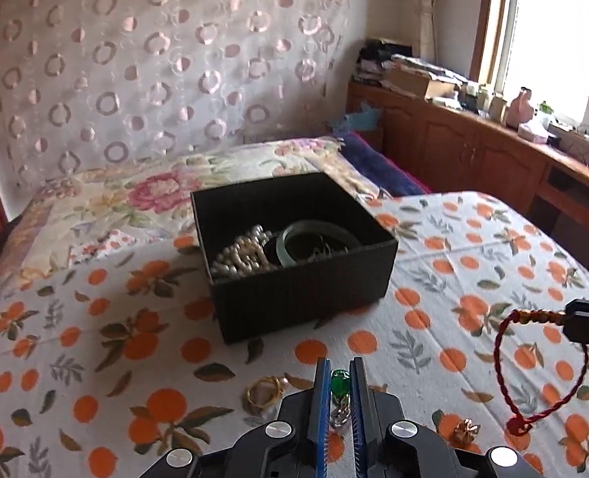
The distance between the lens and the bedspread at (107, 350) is 197 mm.
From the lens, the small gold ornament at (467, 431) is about 143 mm away.
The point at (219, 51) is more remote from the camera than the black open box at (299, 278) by 1498 mm.
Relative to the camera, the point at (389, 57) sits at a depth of 1801 mm.
